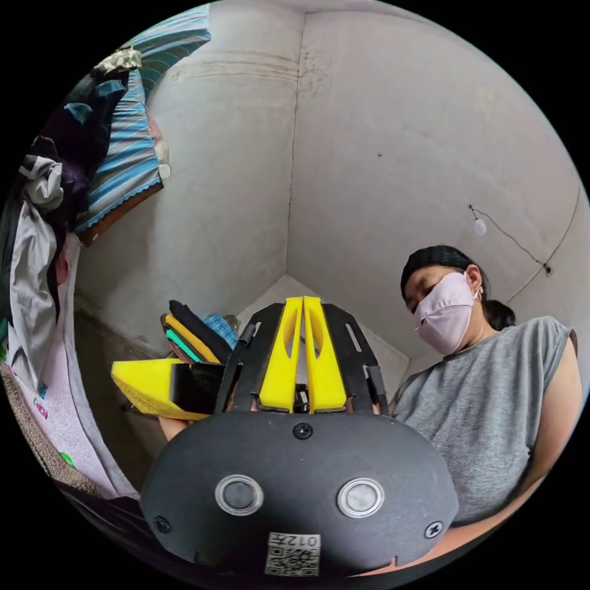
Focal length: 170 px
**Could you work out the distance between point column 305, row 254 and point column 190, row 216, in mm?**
Approx. 1999 mm

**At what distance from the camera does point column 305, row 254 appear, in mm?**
Approx. 2996 mm

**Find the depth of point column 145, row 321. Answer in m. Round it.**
Approx. 1.50 m

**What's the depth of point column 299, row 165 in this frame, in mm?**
Approx. 1850 mm

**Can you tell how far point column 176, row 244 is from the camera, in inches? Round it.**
Approx. 56 in

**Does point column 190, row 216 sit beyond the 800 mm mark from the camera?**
Yes

